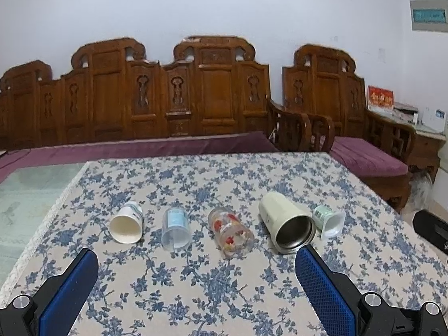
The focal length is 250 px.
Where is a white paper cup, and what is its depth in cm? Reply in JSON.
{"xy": [125, 226], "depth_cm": 48.6}
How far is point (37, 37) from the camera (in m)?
1.307
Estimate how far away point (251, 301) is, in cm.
36.3
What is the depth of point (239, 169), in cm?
81.7
